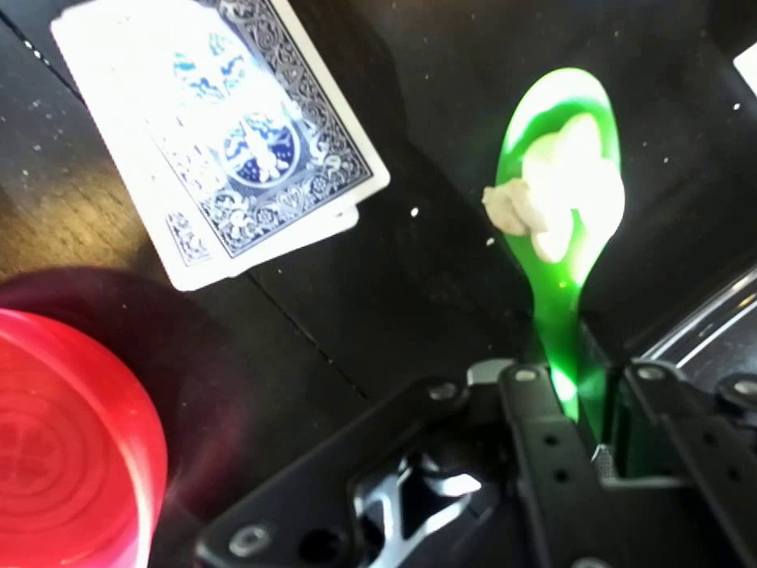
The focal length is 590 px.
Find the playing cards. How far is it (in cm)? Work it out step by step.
Position in the image: (237, 149)
Opposite edges: (115, 164), (323, 61)
Size in the image = √((323 − 115)² + (164 − 61)²) = 232 px
Real size ≈ 7.4 cm
Depth = focal length × real size ÷ size in the image = 590 × 7.4 ÷ 232 = 18.8 cm
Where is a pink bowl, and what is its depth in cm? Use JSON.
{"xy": [19, 446], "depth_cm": 20.0}
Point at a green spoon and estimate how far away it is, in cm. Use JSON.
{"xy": [557, 297], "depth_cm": 15.4}
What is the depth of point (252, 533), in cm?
8.3
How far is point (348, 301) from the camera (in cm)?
20.4
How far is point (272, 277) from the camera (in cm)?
20.1
